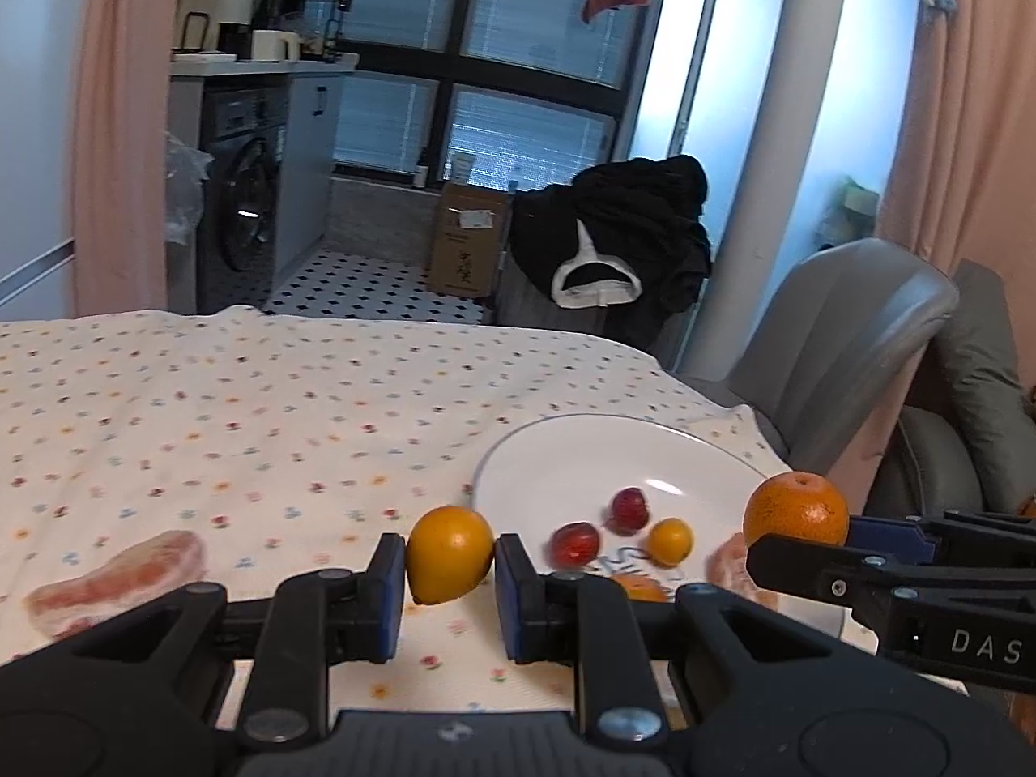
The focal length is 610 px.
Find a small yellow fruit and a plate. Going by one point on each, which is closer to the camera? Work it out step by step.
Small yellow fruit: at (448, 552), depth: about 13.9 cm
Plate: at (556, 472), depth: about 33.6 cm
Depths: 13.9 < 33.6
Closer: small yellow fruit
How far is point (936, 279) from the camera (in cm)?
77.5
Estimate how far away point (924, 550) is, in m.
0.167
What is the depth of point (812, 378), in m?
1.021
